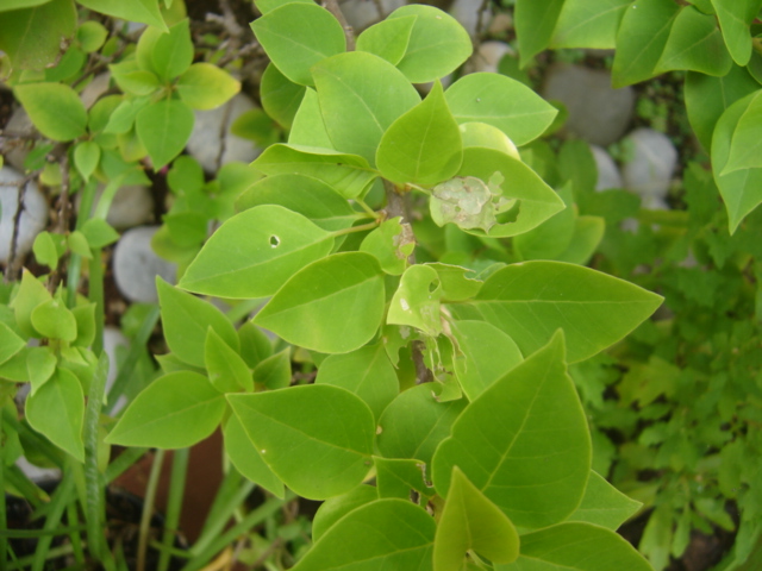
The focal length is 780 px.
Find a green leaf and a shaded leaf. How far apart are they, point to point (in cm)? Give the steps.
Green leaf: at (561, 307), depth ≈ 27.2 cm
Shaded leaf: at (524, 443), depth ≈ 23.6 cm
Difference across the image ≈ 4.5 cm
Depth difference = 27.2 − 23.6 = 3.6 cm
Distance = √(difference across the image² + depth difference²) = √(4.5² + 3.6²) = 5.8 cm
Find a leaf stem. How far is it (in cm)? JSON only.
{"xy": [356, 228], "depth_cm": 29.4}
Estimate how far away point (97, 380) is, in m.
0.37
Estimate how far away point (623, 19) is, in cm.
33.8
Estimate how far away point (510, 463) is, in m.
0.24
